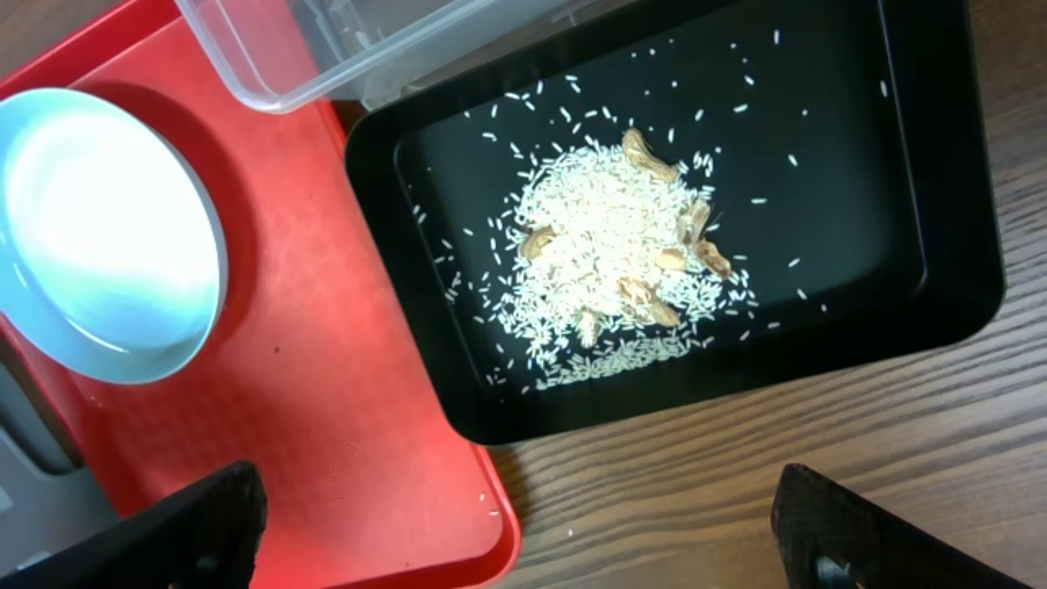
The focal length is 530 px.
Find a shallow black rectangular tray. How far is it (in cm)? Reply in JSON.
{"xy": [880, 213], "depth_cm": 26.0}
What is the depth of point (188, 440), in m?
0.38
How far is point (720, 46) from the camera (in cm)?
25.1
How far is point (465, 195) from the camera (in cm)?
29.4
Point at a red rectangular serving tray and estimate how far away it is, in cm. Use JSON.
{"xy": [303, 398], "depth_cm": 35.2}
